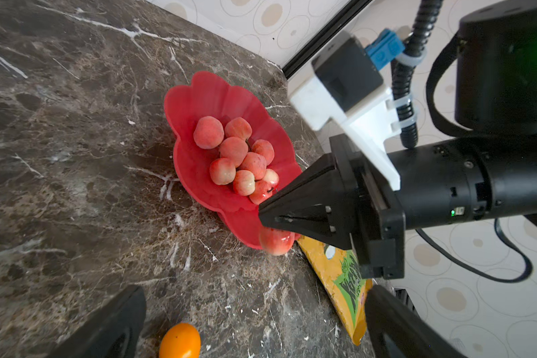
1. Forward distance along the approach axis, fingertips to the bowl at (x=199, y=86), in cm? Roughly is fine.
27 cm
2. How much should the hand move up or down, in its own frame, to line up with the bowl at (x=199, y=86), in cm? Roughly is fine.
4 cm up
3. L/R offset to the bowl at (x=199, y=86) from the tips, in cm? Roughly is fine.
8 cm to the left
